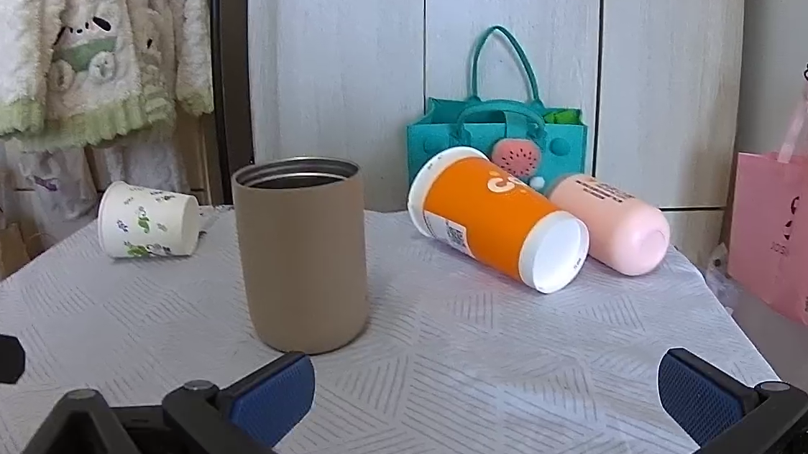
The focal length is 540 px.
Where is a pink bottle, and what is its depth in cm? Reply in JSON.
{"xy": [627, 230], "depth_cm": 39.6}
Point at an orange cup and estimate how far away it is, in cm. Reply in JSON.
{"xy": [464, 202], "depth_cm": 40.6}
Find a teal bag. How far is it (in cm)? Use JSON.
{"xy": [535, 140], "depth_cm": 85.4}
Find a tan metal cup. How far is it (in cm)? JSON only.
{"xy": [300, 215], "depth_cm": 26.0}
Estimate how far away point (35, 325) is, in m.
0.283
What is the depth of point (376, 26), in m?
0.953
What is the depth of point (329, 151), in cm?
102.3
